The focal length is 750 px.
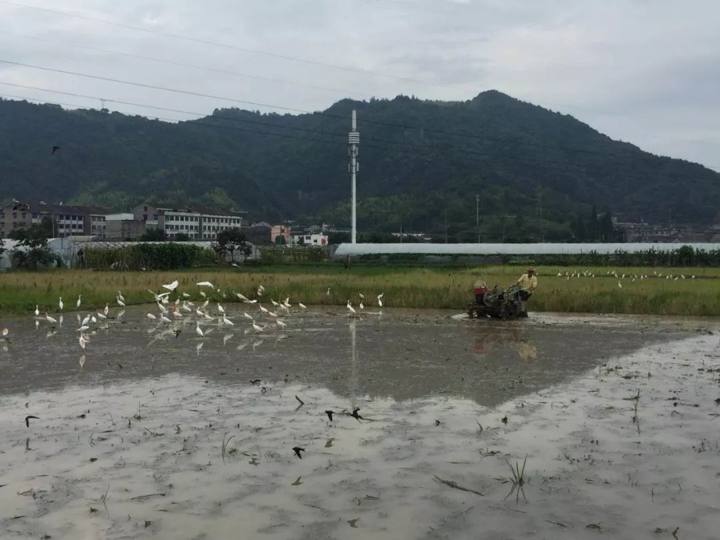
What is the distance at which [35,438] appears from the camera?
25.2 feet

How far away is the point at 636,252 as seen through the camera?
192ft

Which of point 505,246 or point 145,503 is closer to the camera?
point 145,503

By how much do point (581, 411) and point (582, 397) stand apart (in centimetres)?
87

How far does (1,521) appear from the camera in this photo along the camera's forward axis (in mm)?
5535

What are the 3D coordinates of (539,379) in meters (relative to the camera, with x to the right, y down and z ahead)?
(2.74, 1.66, 11.39)

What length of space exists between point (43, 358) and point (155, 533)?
28.6 feet

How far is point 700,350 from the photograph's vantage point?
1454 cm

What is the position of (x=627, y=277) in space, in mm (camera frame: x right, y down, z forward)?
(13513, 353, 37719)

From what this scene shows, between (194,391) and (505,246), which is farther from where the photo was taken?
(505,246)

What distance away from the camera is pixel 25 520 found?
18.3 ft

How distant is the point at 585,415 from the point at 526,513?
136 inches

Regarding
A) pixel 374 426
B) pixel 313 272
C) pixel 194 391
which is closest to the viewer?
pixel 374 426

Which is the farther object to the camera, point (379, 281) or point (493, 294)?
point (379, 281)

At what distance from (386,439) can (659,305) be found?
17.5m

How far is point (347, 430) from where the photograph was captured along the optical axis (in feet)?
26.8

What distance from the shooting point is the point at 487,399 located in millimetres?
9844

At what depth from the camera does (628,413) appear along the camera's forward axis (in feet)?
29.6

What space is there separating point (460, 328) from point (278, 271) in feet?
88.9

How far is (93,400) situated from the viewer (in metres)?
9.60

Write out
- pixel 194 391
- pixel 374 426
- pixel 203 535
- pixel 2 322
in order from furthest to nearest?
pixel 2 322 > pixel 194 391 > pixel 374 426 > pixel 203 535

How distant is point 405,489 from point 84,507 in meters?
2.58

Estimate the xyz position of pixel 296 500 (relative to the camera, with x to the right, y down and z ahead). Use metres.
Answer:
(-0.52, 1.86, 6.05)
